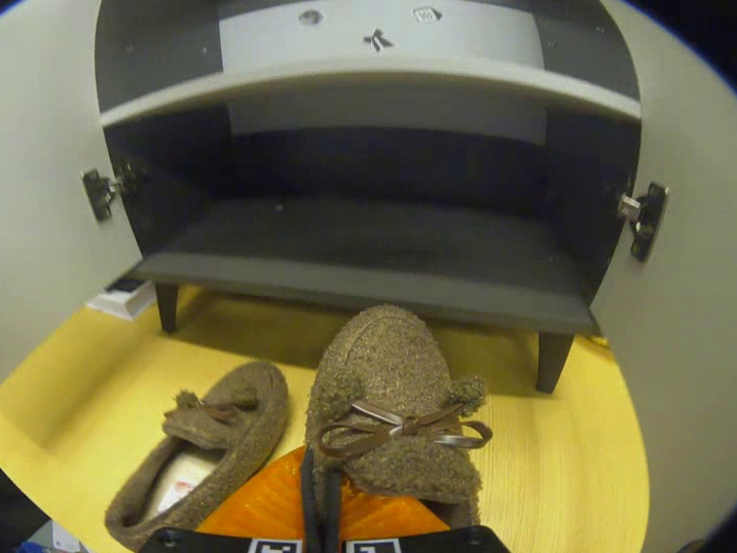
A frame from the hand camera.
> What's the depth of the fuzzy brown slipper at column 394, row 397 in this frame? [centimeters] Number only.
13.2
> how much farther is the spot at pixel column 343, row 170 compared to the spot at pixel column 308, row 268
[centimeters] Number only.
21.9
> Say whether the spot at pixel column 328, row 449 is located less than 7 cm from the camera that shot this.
No.
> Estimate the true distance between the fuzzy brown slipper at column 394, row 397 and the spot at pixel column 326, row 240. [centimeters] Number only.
24.1
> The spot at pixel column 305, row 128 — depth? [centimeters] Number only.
48.2
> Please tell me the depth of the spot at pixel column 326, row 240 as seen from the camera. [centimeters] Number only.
34.3
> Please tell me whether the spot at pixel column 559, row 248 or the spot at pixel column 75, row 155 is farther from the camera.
spot at pixel column 559, row 248
